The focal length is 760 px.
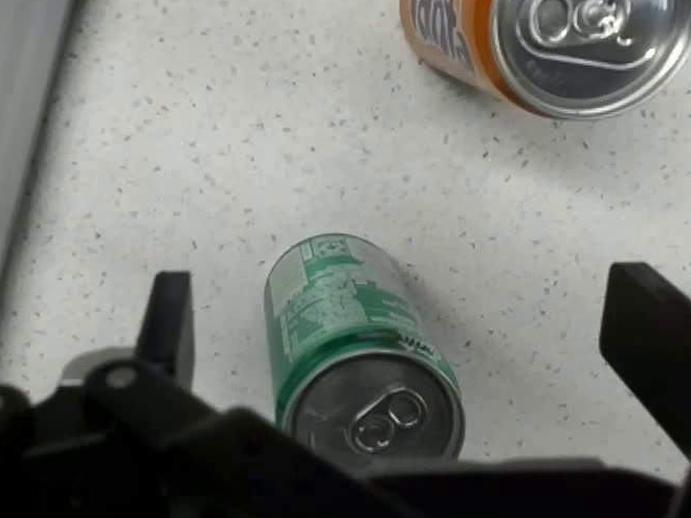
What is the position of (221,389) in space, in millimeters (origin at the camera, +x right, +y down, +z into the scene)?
(-55, 57, 335)

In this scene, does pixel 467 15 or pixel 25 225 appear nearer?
pixel 467 15

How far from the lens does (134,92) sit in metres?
0.284

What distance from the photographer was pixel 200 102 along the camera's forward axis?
0.289m

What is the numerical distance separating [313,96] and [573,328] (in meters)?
0.154

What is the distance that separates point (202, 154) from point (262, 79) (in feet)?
0.124

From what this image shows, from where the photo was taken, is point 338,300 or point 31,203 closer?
point 338,300

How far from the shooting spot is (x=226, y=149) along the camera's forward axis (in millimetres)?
298

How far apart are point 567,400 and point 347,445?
16.4 centimetres

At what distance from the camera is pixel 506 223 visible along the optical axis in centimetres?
32.7

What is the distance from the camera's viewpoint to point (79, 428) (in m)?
0.108

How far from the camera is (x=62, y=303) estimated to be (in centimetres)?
31.0

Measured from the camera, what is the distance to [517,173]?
32.0 centimetres

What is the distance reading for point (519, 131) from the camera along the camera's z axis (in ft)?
1.028

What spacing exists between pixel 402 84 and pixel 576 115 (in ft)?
0.343

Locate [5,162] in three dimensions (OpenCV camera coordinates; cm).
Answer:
(-12.6, -3.5, 26.9)

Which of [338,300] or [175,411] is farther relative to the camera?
[338,300]

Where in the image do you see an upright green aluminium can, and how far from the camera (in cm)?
[353, 315], 23.8 cm
